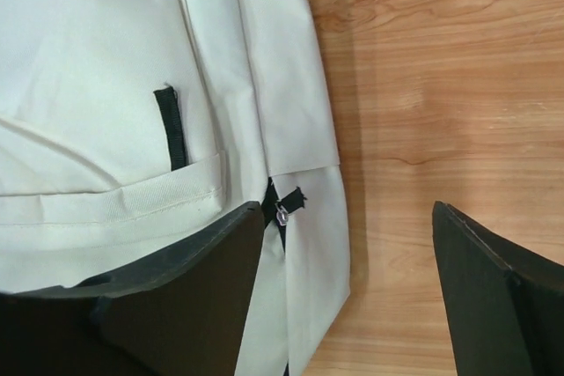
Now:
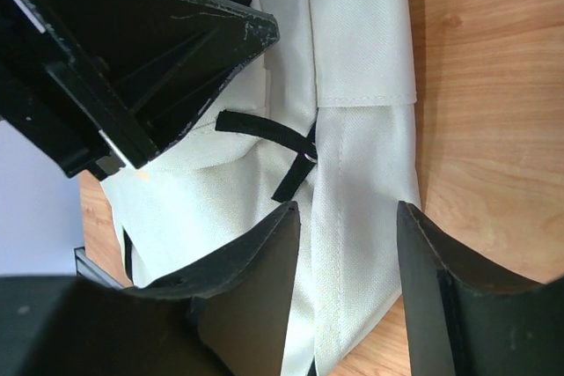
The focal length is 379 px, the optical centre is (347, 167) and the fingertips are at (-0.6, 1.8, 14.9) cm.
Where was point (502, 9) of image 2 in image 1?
[361, 146]
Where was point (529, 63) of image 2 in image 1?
[378, 176]
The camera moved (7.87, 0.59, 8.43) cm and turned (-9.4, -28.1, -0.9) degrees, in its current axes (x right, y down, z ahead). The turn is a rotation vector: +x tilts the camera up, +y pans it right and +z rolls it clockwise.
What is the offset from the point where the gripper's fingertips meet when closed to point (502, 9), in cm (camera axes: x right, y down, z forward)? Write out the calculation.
Same point in image 1: (361, 146)
Lens distortion: small
Corrected for the turn = (361, 146) rotated by (9.4, 28.1, 0.9) degrees = (572, 75)
Shift in x = 572 - 502 = 70 px
Pixels from centre = 572 - 347 = 225 px
Depth = (focal length · move right - pixels from centre · move ahead) / shift = (379 · 7.87 - 225 · 8.43) / 70 = (2982.73 - 1896.75) / 70 = 1085.98 / 70 = 15.5 cm
Right of the camera = (x - centre x) · depth / focal length = (502 - 347) · 15.5 / 379 = 6.3 cm
Down from the camera = (y - centre y) · depth / focal length = (9 - 167) · 15.5 / 379 = -6.5 cm
From the fingertips = (right, down, depth) - fingertips = (6.3, -6.5, 15.5) - (-0.6, 1.8, 14.9) = (6.9, -8.3, 0.6) cm
Between the fingers? no
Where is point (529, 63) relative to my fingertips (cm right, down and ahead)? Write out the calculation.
Same point in image 1: (378, 176)
Lens distortion: small
Corrected for the turn = (378, 176) rotated by (9.4, 28.1, 0.9) degrees = (593, 110)
Shift in x = 593 - 529 = 64 px
Pixels from centre = 593 - 347 = 246 px
Depth = (focal length · move right - pixels from centre · move ahead) / shift = (379 · 7.87 - 246 · 8.43) / 64 = (2982.73 - 2073.78) / 64 = 908.95 / 64 = 14.2 cm
Right of the camera = (x - centre x) · depth / focal length = (529 - 347) · 14.2 / 379 = 6.8 cm
Down from the camera = (y - centre y) · depth / focal length = (63 - 167) · 14.2 / 379 = -3.9 cm
From the fingertips = (right, down, depth) - fingertips = (6.8, -3.9, 14.2) - (-0.6, 1.8, 14.9) = (7.4, -5.7, -0.7) cm
Between the fingers? no
